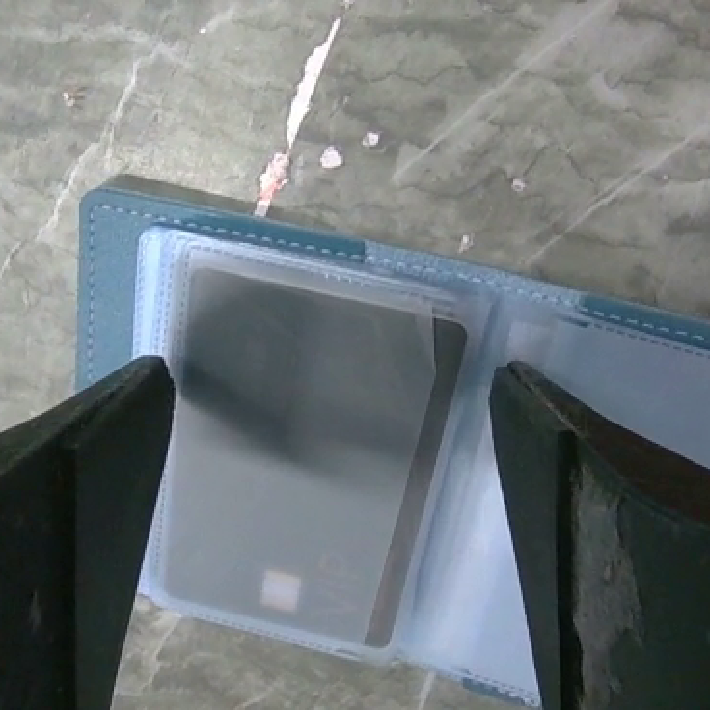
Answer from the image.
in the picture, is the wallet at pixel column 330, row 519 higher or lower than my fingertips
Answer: lower
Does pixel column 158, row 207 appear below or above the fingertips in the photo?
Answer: above
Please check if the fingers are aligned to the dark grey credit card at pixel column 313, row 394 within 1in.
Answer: yes
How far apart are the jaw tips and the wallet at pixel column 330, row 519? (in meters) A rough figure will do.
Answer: 0.04
